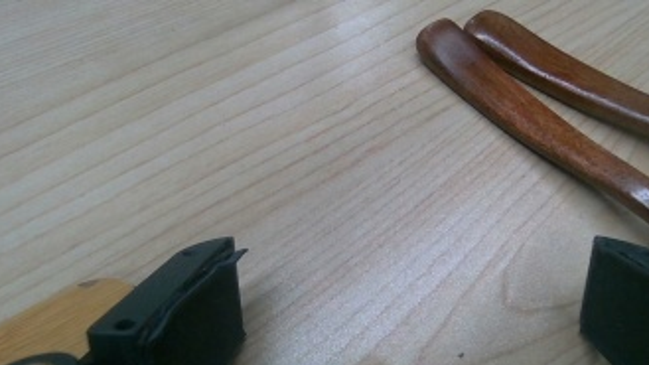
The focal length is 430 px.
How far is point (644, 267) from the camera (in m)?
0.07
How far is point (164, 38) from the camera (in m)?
0.15
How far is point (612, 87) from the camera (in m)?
0.13
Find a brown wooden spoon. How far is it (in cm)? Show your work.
Pixel: (586, 89)
Edge pixels: (617, 125), (635, 90)
Span in the image = √((635 − 617)² + (125 − 90)²) = 39 px
Physical span ≈ 1.2 cm
Distance = focal length × physical span ÷ span in the image = 430 × 1.2 ÷ 39 = 13.2 cm
